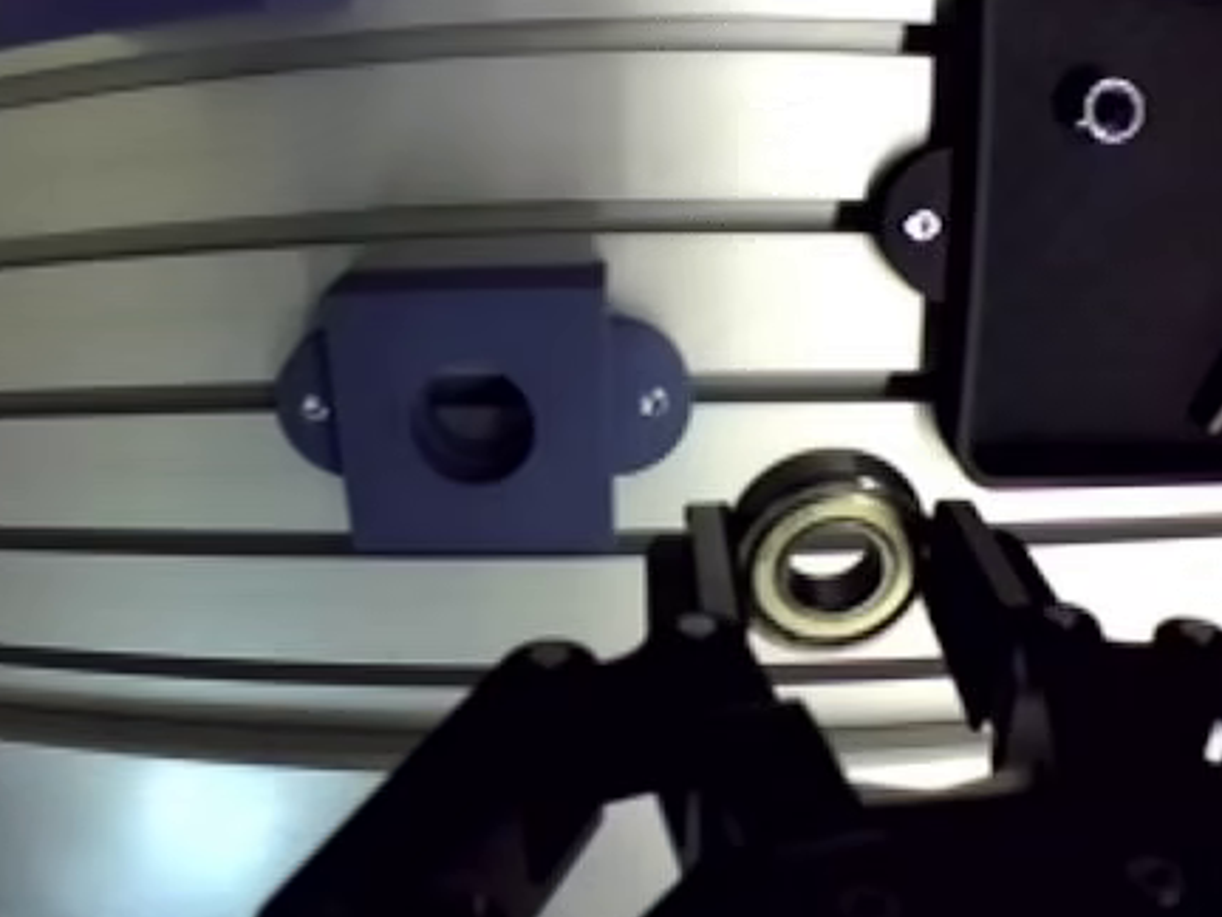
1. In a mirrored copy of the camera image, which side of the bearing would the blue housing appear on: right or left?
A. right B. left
A.
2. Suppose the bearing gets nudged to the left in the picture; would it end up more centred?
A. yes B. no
A.
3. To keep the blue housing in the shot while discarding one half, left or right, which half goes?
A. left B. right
B.
